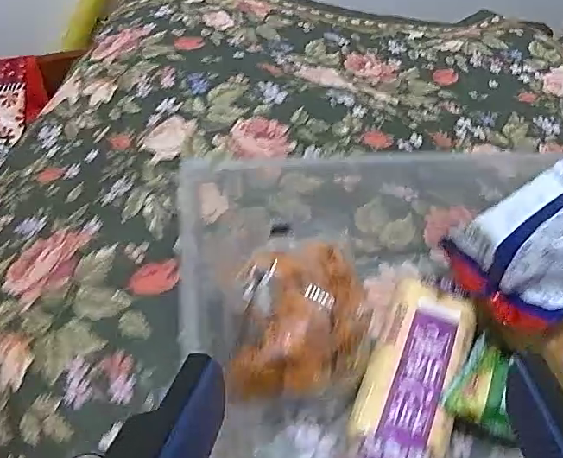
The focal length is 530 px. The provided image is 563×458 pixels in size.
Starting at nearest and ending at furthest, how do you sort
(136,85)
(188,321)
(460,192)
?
1. (188,321)
2. (460,192)
3. (136,85)

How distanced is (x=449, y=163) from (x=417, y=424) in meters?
0.13

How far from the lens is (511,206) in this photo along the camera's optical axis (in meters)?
0.24

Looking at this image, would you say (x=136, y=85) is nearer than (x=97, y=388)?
No

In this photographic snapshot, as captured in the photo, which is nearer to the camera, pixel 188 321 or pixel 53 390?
pixel 188 321

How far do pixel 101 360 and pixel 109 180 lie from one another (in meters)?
0.15

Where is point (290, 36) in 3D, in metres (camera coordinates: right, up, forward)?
(0.005, 0.205, 0.543)

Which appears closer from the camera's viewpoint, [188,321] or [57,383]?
[188,321]

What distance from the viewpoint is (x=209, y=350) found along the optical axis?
183mm

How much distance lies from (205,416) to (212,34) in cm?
47.1

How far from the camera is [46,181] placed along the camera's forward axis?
38.9cm

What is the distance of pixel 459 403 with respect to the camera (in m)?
0.22

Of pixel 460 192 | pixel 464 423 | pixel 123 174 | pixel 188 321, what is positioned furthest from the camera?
pixel 123 174

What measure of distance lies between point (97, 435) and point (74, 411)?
0.058 ft

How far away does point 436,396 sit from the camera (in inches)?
8.57

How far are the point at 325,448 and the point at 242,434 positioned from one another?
0.127ft

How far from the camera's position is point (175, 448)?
0.09 meters

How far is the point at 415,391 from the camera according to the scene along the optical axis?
219mm

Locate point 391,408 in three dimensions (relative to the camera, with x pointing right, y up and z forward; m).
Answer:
(0.045, -0.076, 0.213)

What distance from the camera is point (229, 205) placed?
0.25 metres

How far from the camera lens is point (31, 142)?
0.44 metres

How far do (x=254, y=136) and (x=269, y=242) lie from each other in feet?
0.46

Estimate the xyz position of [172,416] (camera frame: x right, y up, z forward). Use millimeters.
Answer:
(-21, -35, 95)
